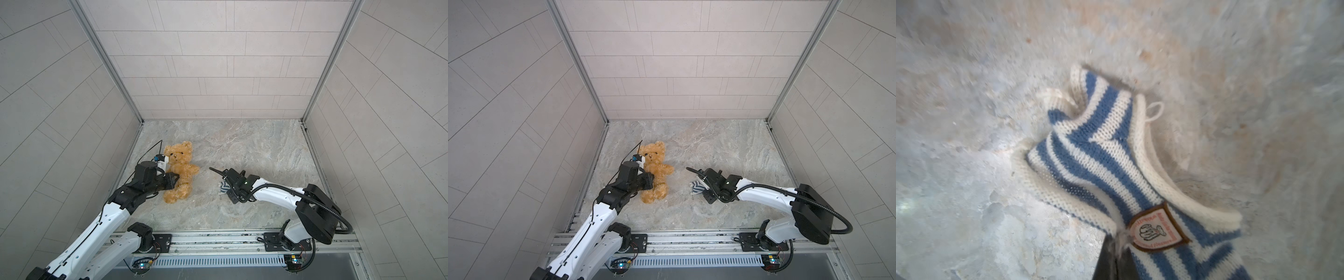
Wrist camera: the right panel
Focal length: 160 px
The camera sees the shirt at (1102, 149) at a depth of 104 millimetres.
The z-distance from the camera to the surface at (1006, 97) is 121 millimetres.
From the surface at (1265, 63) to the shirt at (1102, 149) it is 140 millimetres.
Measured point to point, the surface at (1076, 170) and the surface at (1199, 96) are 107 millimetres apart.
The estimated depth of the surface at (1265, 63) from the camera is 120 millimetres.
